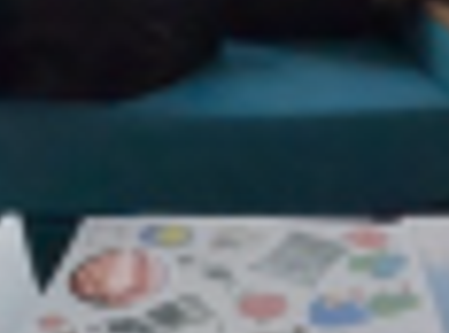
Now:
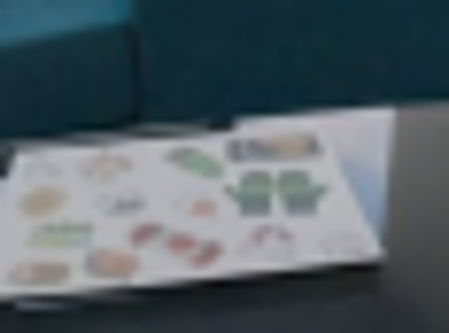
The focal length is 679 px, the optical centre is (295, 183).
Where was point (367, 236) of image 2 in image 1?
out of view
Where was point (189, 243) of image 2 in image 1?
out of view
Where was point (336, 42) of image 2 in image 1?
out of view
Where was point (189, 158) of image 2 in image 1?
out of view
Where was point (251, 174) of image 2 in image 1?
out of view
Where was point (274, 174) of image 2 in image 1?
out of view
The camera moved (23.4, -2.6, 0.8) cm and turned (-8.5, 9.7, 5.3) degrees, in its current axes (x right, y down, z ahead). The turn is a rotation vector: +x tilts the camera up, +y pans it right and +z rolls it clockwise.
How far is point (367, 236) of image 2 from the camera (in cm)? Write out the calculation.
Match in image 1: out of view, so can't triangulate
Estimated depth ≈ 36.4 cm
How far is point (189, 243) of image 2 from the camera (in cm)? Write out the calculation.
Match in image 1: out of view, so can't triangulate
Estimated depth ≈ 35.6 cm
